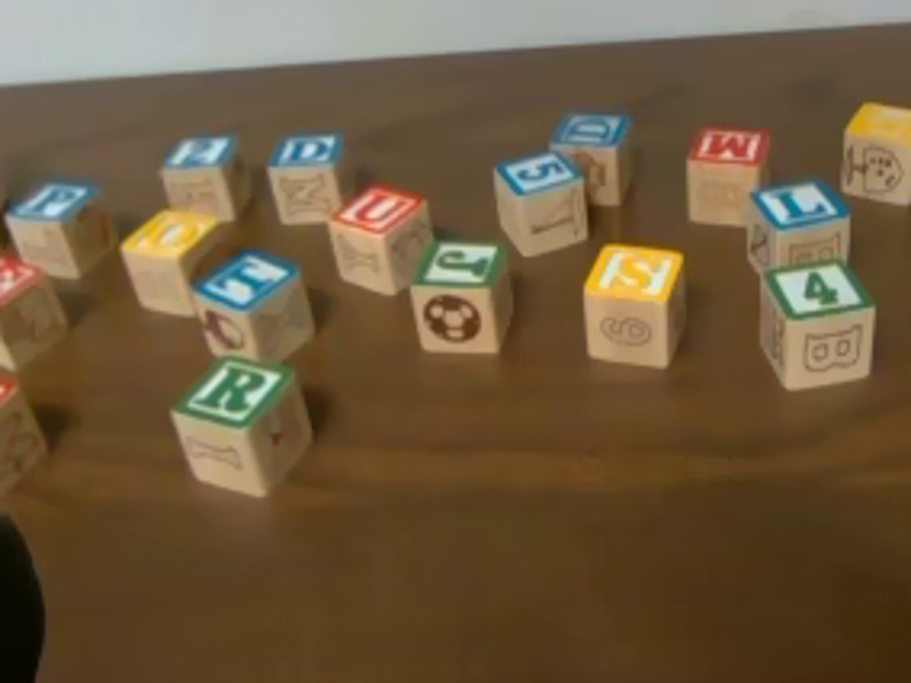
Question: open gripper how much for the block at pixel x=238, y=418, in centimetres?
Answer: 4.7 centimetres

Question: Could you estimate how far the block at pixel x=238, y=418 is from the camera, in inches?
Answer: 12.6 inches

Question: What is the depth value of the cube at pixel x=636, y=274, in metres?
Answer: 0.363 metres

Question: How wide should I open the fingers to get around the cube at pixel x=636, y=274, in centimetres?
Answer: 3.6 centimetres

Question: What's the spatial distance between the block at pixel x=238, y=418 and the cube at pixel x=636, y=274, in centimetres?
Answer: 14.0 centimetres

